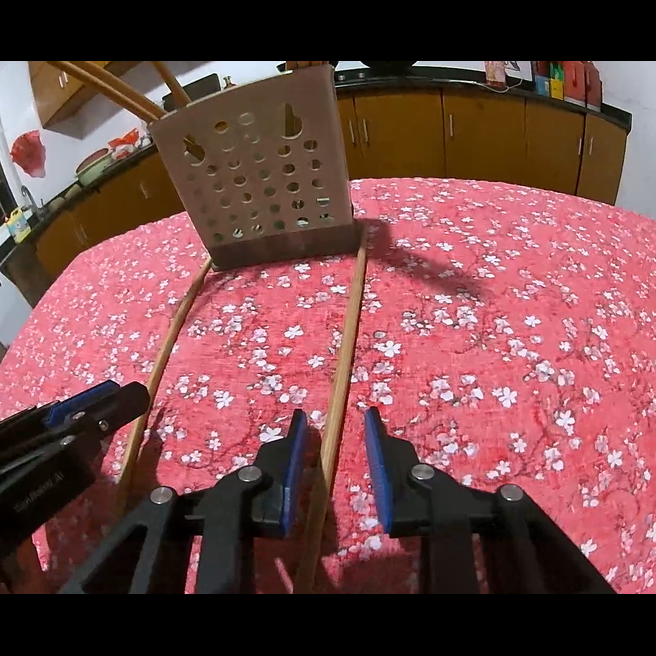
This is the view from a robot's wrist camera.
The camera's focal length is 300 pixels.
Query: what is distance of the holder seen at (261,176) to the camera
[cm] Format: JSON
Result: {"estimate_cm": 17.9}
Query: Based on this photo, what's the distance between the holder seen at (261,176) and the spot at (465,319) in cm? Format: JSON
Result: {"estimate_cm": 16.0}
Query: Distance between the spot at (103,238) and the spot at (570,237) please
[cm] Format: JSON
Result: {"estimate_cm": 197.1}
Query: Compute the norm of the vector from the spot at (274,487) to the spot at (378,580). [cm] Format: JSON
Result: {"estimate_cm": 6.0}
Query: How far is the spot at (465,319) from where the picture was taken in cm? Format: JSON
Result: {"estimate_cm": 15.6}
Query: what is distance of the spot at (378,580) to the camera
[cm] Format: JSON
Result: {"estimate_cm": 7.8}
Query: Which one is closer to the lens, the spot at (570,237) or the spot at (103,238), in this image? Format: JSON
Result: {"estimate": "spot at (570,237)"}
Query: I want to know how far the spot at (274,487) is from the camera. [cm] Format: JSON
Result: {"estimate_cm": 7.3}
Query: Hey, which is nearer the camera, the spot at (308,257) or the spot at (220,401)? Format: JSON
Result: {"estimate": "spot at (220,401)"}
